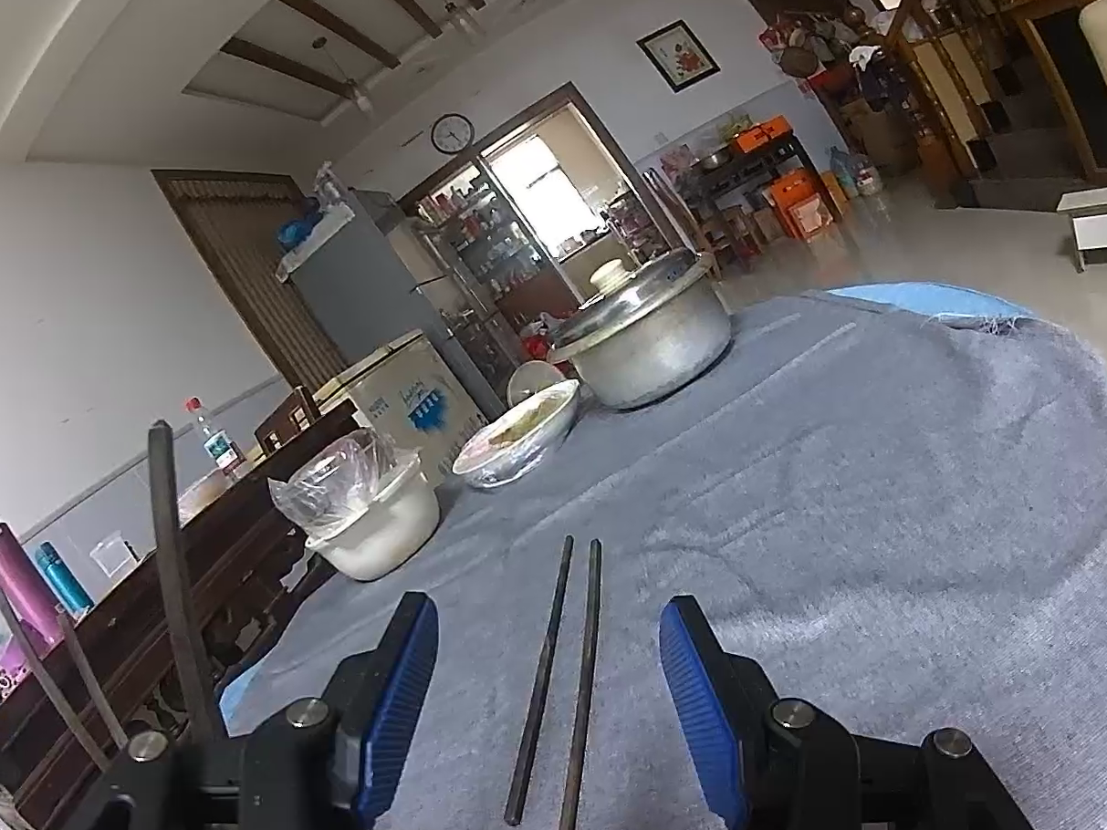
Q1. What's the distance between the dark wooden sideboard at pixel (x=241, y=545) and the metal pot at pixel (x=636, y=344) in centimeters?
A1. approximately 61.6 cm

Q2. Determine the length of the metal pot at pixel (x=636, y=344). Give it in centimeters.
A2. approximately 17.4 cm

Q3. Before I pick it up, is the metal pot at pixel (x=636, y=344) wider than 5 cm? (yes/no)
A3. yes

